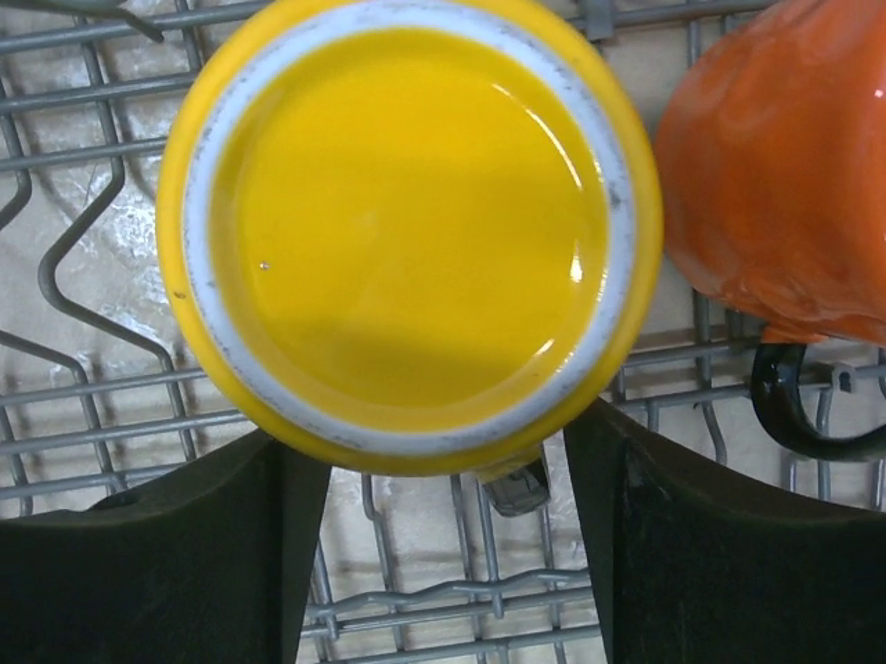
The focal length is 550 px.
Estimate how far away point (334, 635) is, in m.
0.198
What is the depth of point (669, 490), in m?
0.078
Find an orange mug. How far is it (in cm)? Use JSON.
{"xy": [789, 166], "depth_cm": 10.1}
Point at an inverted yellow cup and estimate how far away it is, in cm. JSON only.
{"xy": [409, 222], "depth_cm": 8.6}
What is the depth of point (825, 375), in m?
0.179
